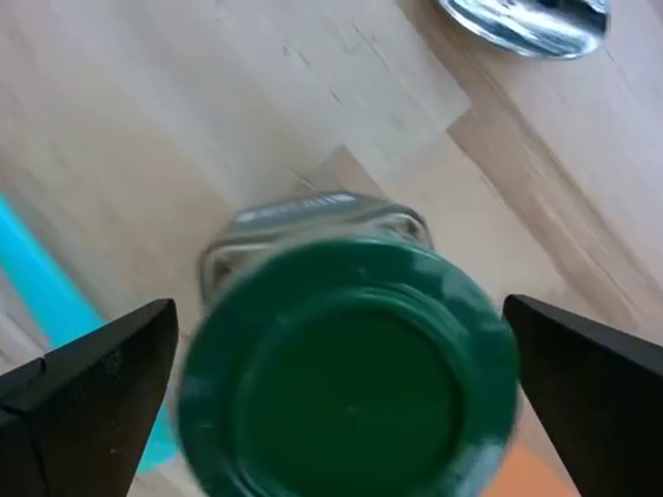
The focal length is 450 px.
Camera distance of the dark green lid at pixel 350,366? Answer in cm. Answer in JSON.
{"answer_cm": 5.9}
